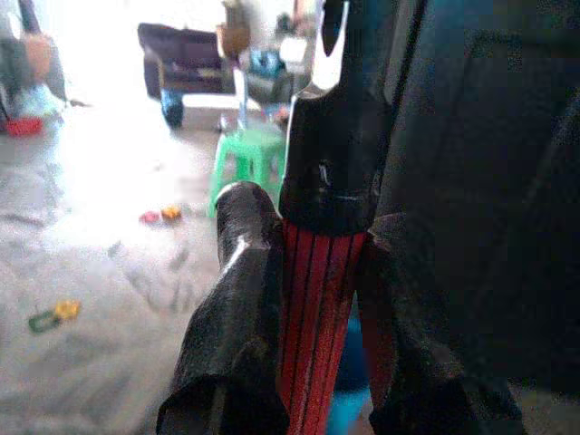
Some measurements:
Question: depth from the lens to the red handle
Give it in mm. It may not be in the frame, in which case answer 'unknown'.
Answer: The camera depth at the red handle is 89 mm.

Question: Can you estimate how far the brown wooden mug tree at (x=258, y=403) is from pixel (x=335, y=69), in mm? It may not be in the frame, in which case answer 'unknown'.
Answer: unknown

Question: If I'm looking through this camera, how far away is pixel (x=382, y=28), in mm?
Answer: Looking through the camera, pixel (x=382, y=28) is about 66 mm away.

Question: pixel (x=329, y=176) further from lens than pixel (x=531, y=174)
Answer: no

